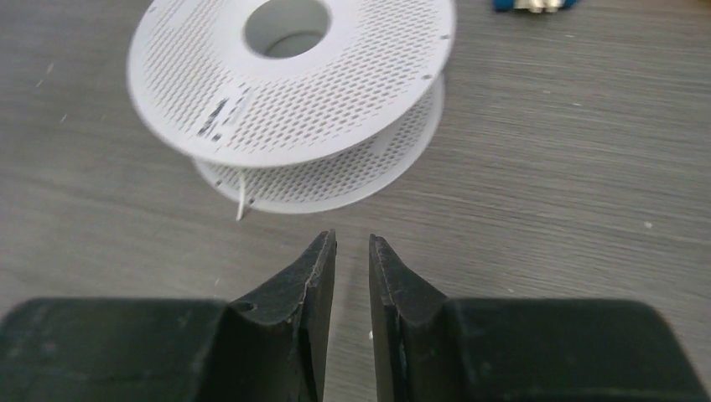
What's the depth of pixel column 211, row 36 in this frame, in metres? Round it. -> 0.22 metres
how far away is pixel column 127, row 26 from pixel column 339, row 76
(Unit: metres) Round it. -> 0.27 metres
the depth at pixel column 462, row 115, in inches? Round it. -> 10 inches
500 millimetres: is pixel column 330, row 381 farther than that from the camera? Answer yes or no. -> no
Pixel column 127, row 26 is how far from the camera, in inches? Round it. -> 13 inches
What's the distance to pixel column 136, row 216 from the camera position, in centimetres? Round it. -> 25 centimetres
